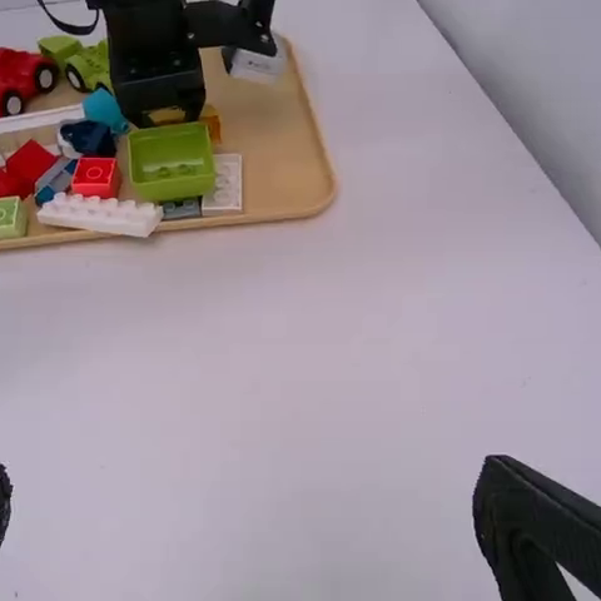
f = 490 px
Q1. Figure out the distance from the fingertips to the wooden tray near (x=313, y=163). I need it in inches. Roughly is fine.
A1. 15 inches.

